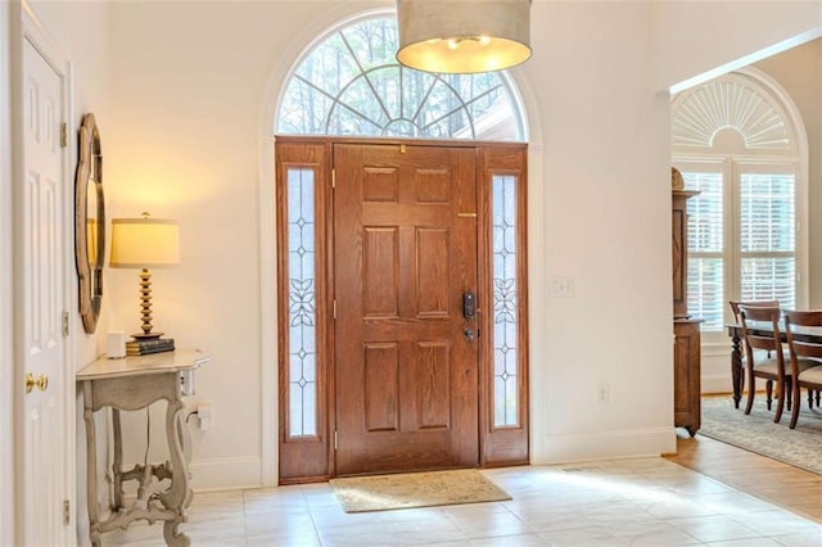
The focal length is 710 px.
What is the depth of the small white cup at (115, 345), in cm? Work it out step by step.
Edge pixels: (116, 331), (116, 359)
Real span ≈ 13.7 cm
Span in the image = 359 − 331 = 28 px
Distance = focal length × real span / span in the image = 710 × 13.7 / 28 = 347.4 cm
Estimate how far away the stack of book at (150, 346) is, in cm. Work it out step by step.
Edge pixels: (125, 348), (174, 345)
Real span ≈ 25.5 cm
Span in the image = √((174 − 125)² + (348 − 345)²) = 49 px
Distance = focal length × real span / span in the image = 710 × 25.5 / 49 = 369.5 cm
